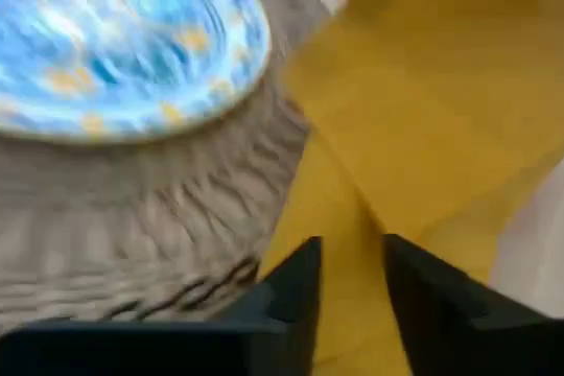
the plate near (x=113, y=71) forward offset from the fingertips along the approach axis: 10 centimeters
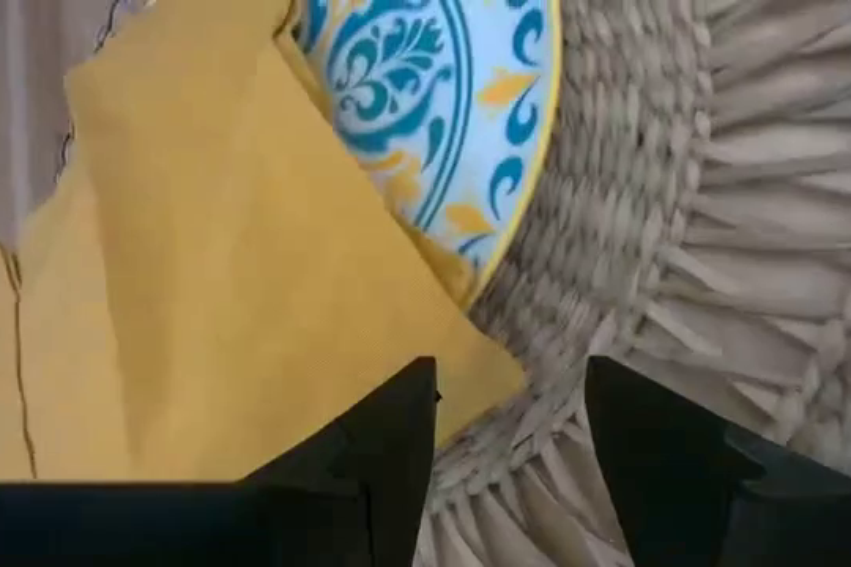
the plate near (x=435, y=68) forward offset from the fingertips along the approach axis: 7 centimeters
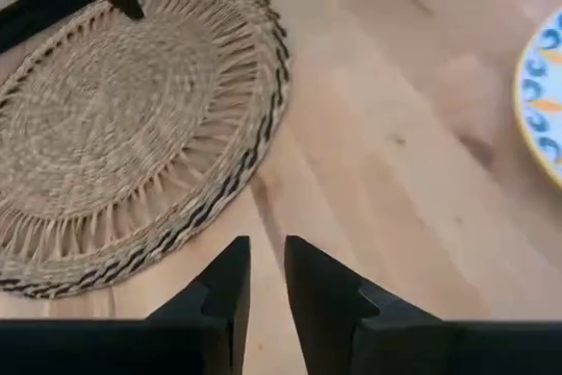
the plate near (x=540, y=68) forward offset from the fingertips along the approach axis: 11 centimeters
